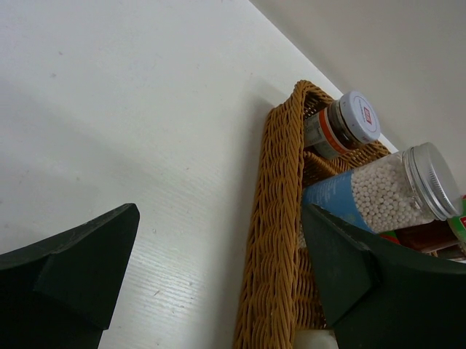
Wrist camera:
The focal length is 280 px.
**please estimate depth for the blue-labelled shaker at (386, 196)
(in inches) Answer in a sentence.**
It's 8.3 inches away.

**Give the lateral move that would center the gripper on the blue-labelled shaker at (386, 196). (in inches) Answer in a sentence.**
My estimate is 4.9 inches right.

**Tell me the along-axis distance from the gripper's tips to the white-lidded jar at (349, 123). (in inches) Tell me briefly.**
5.9 inches from the fingertips.

**How should I move, left or right, to get my gripper in line with the white-lidded jar at (349, 123)? Answer in a sentence.**
It's right for the white-lidded jar at (349, 123).

